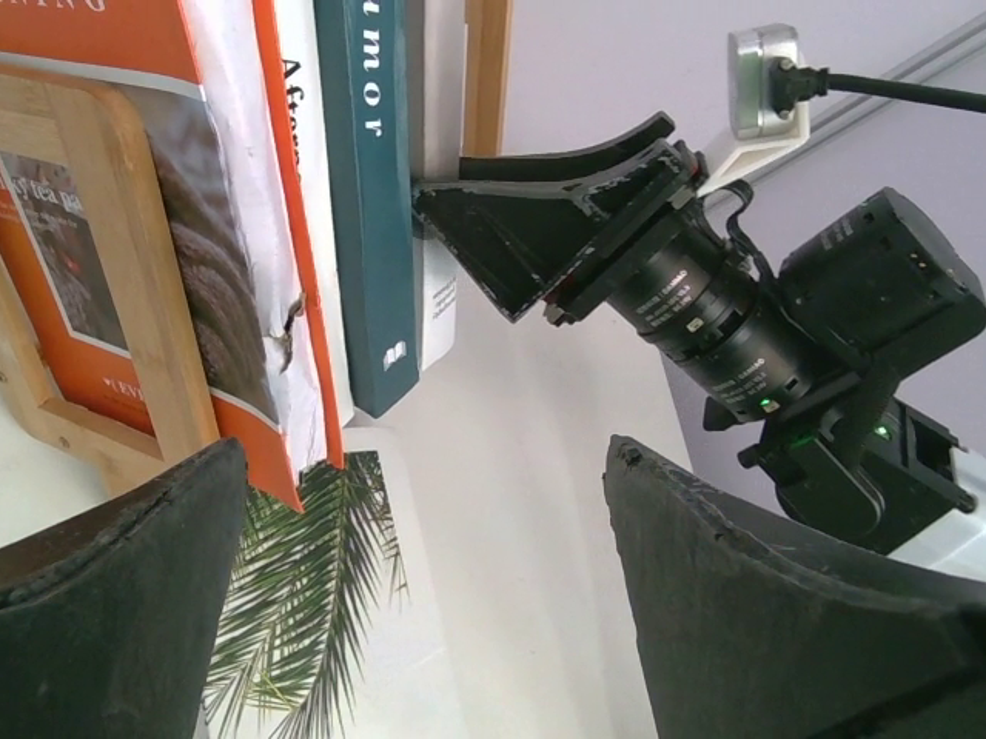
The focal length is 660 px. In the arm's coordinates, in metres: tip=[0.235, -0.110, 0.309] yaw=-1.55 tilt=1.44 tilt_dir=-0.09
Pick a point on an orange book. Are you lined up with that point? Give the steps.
Orange book: pixel (176, 50)
Going straight down, the gripper lands at: (63, 626)
Offset right in the picture ≈ -0.068 m (measured in the arm's xy plane; from this camera angle, the point appears right of the landing spot)
Offset up in the picture ≈ 0.119 m
Picture right, in the arm's axes = (cos(yaw), sin(yaw)) = (cos(-1.55), sin(-1.55)) = (0.021, -1.000)
Picture up, in the arm's axes = (-sin(yaw), cos(yaw)) = (1.000, 0.021)
Move = offset right * picture right + offset up * picture up = -0.068 * (0.021, -1.000) + 0.119 * (1.000, 0.021) = (0.118, 0.070) m
Target = tip + move = (0.235, -0.110) + (0.118, 0.070) = (0.353, -0.040) m
Length of the move = sqrt(0.118^2 + 0.070^2) = 0.137 m
Lined up (within 0.02 m)? 0.137 >= 0.02, so no
